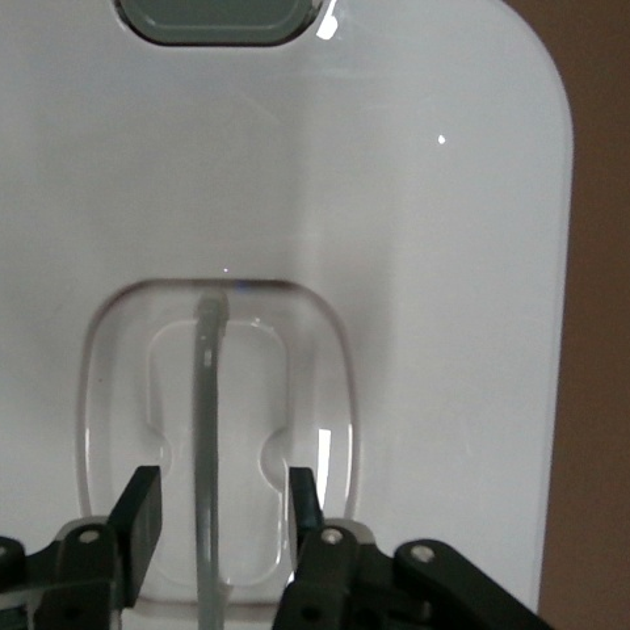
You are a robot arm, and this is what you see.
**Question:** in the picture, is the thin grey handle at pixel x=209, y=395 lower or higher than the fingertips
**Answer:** higher

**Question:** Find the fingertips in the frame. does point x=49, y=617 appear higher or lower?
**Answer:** lower

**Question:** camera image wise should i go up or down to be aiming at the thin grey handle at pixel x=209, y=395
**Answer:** up

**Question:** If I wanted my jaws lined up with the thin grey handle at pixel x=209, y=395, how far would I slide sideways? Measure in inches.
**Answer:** 0.3 left

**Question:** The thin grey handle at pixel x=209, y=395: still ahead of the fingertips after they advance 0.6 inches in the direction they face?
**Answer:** yes

